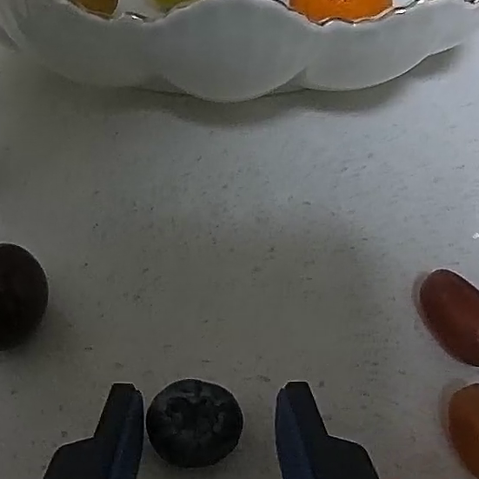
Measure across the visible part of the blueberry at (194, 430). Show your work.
Real span ≈ 2.1 cm
Opposite edges: (194, 379), (194, 467)
Apparent span = 467 − 379 = 88 px
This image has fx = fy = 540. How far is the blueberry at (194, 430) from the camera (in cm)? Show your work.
Distance = focal length × real span ÷ apparent span = 540 × 2.1 ÷ 88 = 12.9 cm
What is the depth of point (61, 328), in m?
0.147
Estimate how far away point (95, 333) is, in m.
0.147
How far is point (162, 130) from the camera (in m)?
0.198
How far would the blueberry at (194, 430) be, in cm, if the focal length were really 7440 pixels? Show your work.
Distance = focal length × real span ÷ apparent span = 7440 × 2.1 ÷ 88 = 177.5 cm
